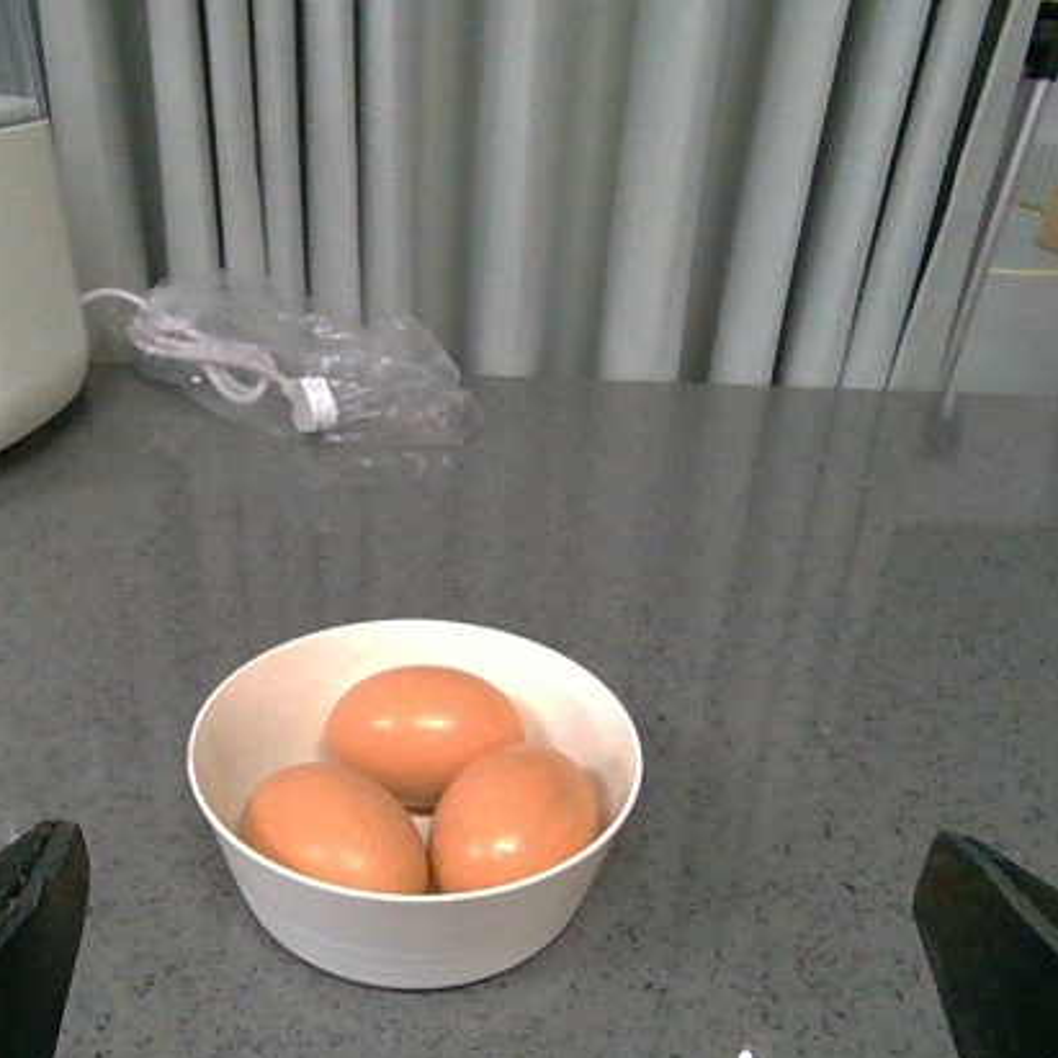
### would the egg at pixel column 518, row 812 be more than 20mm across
yes

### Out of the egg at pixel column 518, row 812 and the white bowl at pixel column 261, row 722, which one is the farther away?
white bowl

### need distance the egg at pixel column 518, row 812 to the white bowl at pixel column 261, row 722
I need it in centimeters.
8

